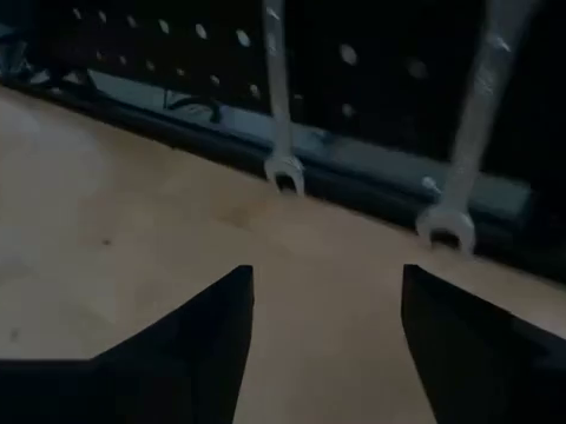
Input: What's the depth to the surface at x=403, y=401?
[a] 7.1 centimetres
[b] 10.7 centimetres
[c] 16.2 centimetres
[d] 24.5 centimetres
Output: [c]
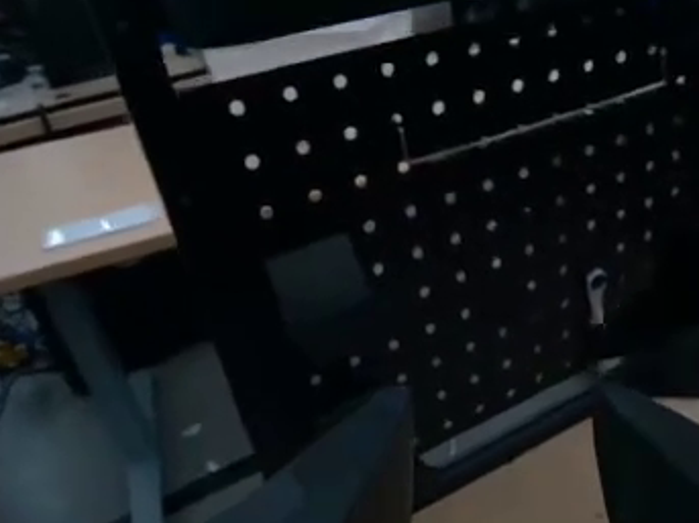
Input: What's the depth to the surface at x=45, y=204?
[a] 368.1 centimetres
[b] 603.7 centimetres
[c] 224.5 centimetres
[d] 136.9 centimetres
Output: [d]
